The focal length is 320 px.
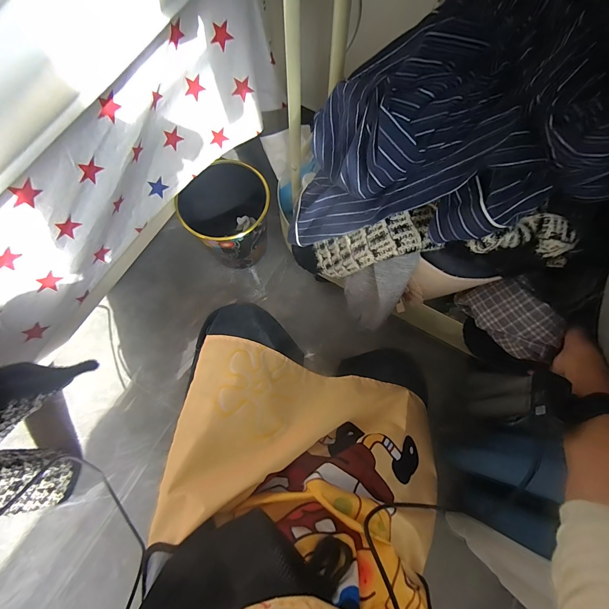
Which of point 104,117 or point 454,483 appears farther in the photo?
point 454,483

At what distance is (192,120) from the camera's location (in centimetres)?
56.3

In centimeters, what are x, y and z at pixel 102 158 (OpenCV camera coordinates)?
(-29.0, -21.0, 45.6)

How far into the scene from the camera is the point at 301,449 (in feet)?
1.454

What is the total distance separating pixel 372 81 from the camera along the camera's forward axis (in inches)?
13.27

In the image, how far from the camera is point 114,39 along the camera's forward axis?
356 millimetres

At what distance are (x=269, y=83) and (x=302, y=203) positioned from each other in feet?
0.901

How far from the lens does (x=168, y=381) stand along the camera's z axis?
738 mm

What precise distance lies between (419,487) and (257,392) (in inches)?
11.08

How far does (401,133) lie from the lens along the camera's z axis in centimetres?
31.9

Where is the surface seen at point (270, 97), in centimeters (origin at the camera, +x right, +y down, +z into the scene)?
(-6.7, -40.5, 61.9)

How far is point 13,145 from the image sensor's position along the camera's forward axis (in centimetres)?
32.0

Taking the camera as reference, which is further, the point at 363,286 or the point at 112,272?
the point at 112,272

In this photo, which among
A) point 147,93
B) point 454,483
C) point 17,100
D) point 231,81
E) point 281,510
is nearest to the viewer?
point 17,100

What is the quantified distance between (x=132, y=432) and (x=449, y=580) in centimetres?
71.4

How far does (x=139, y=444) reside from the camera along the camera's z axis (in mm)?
693

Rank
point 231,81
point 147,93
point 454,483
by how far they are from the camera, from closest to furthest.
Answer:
point 147,93
point 231,81
point 454,483

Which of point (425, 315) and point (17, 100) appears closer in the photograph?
point (17, 100)

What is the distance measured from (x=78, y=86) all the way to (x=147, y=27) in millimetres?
111

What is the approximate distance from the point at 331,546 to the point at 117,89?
0.640m

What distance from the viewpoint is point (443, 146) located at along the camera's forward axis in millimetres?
330

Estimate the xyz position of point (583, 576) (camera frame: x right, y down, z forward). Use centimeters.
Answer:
(19.1, 18.6, 21.7)

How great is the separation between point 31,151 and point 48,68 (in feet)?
0.271
